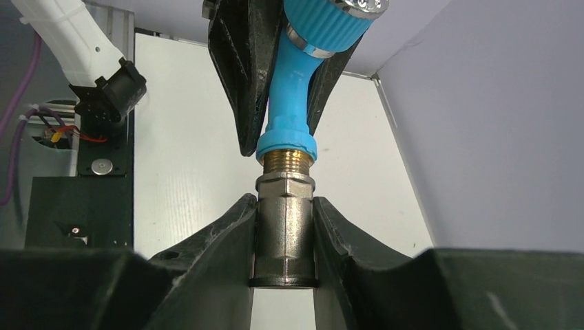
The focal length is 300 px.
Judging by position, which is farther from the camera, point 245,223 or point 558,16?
point 558,16

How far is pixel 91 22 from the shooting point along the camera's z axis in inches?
14.54

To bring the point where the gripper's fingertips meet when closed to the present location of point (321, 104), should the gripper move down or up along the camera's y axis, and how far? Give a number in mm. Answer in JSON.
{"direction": "up", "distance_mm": 50}

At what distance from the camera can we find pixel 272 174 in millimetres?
122

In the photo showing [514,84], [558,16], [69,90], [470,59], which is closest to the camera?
[69,90]

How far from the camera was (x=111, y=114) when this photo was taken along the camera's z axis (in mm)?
430

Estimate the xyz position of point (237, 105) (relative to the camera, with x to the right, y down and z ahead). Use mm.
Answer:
(-29, -33, 166)

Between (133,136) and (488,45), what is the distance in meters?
0.803

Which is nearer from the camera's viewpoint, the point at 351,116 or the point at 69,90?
the point at 69,90

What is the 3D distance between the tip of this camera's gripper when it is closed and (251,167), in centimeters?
47.7

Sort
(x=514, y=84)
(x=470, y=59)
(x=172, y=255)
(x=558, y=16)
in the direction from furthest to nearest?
1. (x=470, y=59)
2. (x=514, y=84)
3. (x=558, y=16)
4. (x=172, y=255)

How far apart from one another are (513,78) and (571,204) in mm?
282

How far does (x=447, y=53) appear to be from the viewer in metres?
0.787

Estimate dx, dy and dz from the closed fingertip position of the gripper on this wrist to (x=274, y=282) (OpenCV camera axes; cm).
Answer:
(-0.3, 2.4, -4.5)

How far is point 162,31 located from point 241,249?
0.747 meters

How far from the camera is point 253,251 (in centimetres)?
10.8

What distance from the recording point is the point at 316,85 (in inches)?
6.15

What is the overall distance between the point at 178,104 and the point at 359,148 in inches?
18.05

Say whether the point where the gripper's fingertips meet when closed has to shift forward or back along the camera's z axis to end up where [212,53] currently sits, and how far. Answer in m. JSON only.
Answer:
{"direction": "forward", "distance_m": 0.029}

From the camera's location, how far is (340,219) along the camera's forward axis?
10.5 centimetres

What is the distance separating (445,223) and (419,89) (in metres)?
0.387

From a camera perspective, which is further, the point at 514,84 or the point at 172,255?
the point at 514,84

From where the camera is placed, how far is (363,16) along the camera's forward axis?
0.114 m

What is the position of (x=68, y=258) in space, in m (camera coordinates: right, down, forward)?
(-0.025, 0.011, 0.033)

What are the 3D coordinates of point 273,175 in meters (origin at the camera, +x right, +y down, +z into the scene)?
(-0.007, 0.005, 0.121)

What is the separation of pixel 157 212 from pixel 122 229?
0.058 meters

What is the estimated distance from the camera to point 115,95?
1.351 feet
